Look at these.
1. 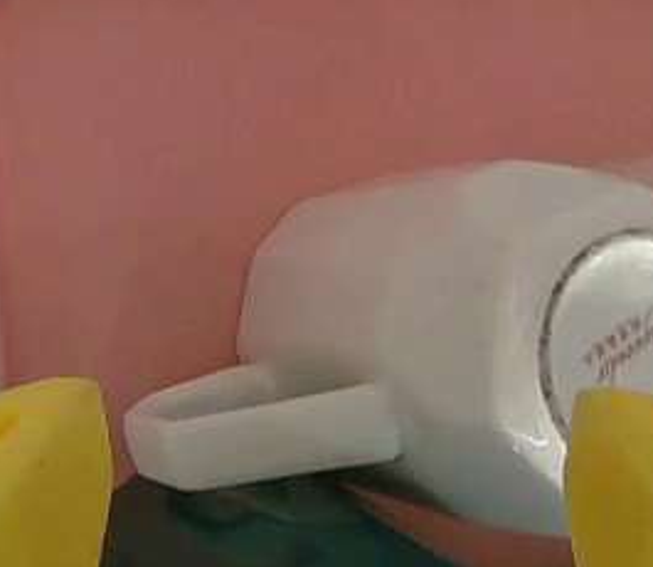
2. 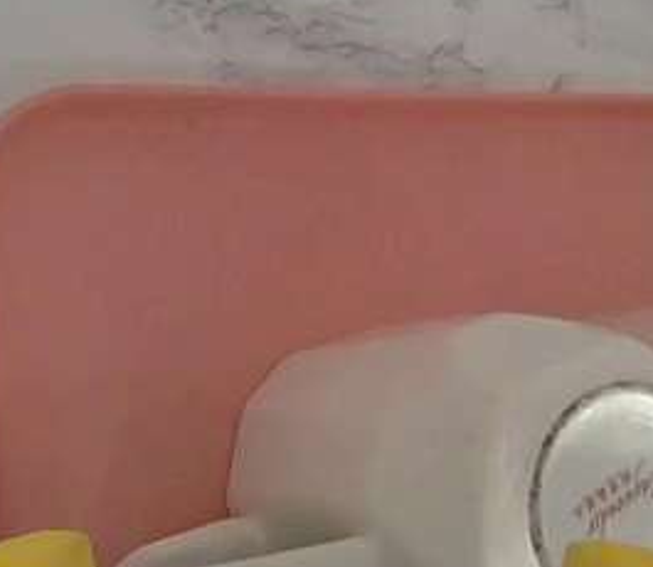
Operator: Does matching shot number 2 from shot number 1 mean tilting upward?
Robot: Yes.
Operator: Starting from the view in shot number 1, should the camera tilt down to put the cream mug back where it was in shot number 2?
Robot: No.
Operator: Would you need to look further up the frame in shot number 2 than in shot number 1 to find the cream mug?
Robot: No.
